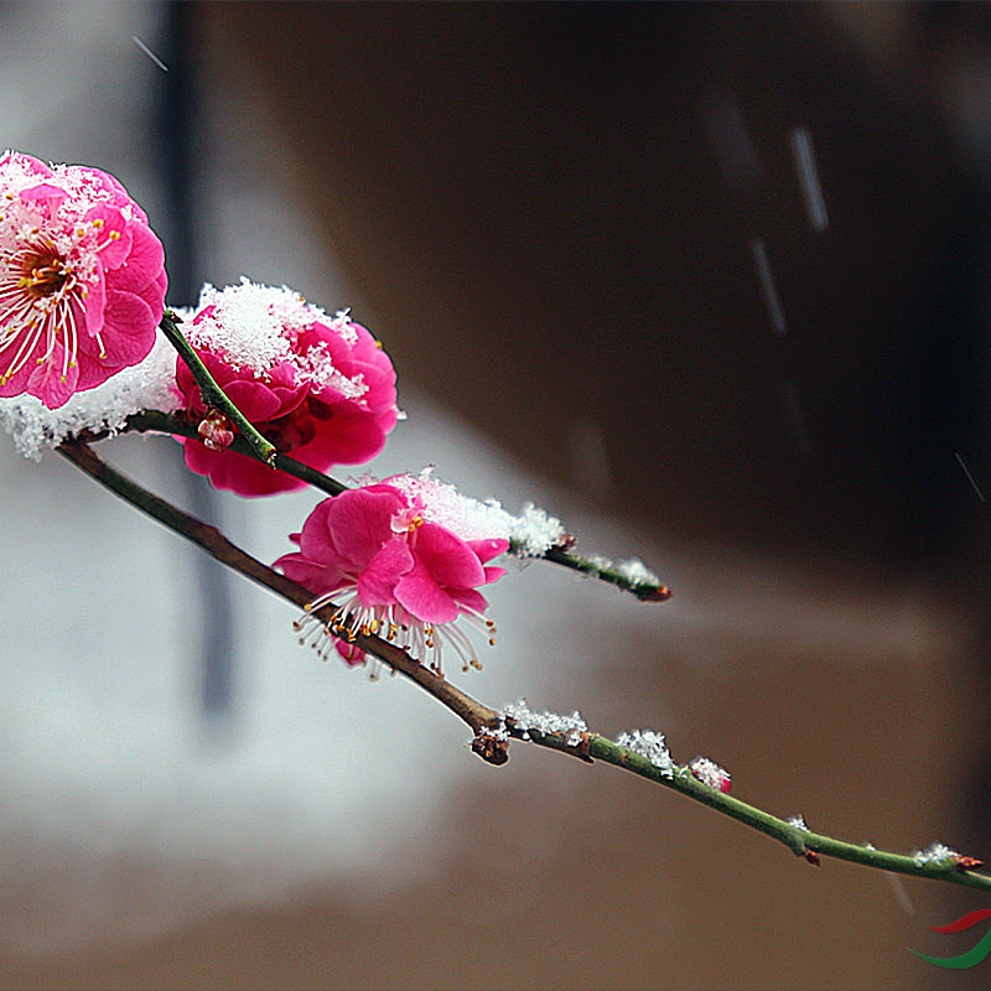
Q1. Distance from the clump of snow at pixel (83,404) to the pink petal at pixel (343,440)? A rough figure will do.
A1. 30 mm

